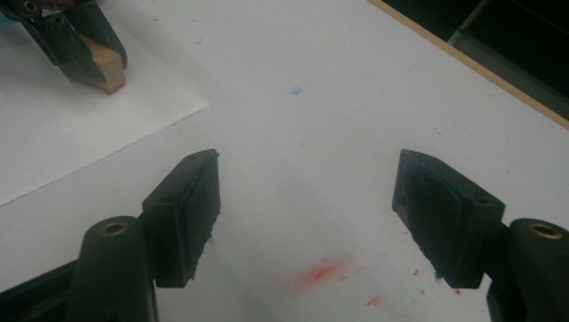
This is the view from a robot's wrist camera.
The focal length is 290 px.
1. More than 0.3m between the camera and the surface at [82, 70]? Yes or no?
no
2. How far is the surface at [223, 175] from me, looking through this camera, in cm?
Somewhere near 17.4cm.
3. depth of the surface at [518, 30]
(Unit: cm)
It's 133.7cm away.
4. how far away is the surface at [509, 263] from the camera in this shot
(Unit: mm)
Looks like 63mm.
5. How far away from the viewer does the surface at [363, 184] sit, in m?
It's 0.202m away.
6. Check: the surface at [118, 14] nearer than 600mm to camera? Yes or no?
yes
